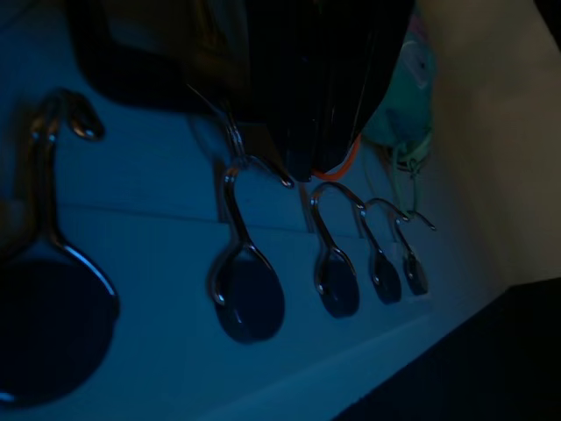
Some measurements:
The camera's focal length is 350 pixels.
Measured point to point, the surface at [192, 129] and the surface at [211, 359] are 0.05 metres apart.
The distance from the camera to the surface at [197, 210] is 0.08 metres.
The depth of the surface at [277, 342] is 0.09 metres.
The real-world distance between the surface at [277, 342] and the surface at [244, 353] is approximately 0.01 metres.
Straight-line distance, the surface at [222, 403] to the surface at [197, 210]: 0.04 metres.
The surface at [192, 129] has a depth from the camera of 0.09 metres.
